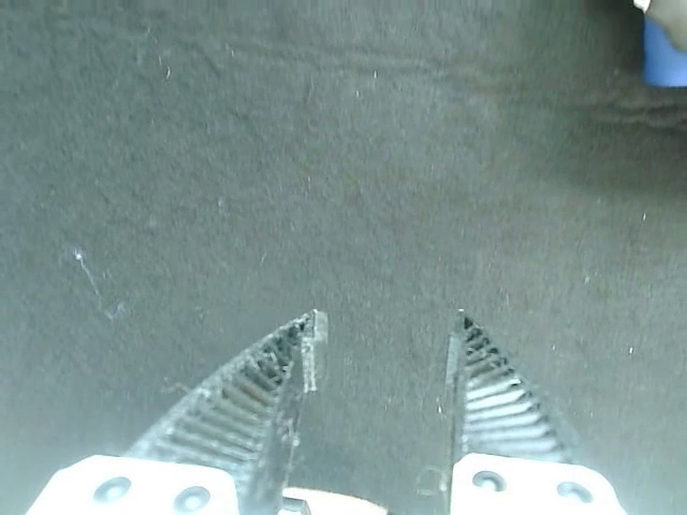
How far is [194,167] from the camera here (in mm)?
225

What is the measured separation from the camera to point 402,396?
0.231 metres

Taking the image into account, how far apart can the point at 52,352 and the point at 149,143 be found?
0.112 metres

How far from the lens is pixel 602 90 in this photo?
0.701ft

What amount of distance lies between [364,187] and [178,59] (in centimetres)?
10.1

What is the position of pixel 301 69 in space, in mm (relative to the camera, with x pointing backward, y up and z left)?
(-219, 81, 16)

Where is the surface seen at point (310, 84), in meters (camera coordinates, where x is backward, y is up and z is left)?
(-0.219, 0.074, 0.012)

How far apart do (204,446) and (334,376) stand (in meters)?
0.148

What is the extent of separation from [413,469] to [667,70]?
0.201m

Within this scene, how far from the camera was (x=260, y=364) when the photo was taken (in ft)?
0.363

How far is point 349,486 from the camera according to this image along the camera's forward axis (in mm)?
236

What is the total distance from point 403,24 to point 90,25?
0.461 feet

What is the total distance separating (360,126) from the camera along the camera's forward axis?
220 millimetres

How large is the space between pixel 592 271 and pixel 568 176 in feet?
0.146

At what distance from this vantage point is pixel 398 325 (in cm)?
22.7

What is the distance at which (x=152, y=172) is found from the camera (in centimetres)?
22.6

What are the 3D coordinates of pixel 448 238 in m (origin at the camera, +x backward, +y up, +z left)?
(-0.223, 0.005, -0.050)

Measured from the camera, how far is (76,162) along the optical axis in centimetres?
22.7
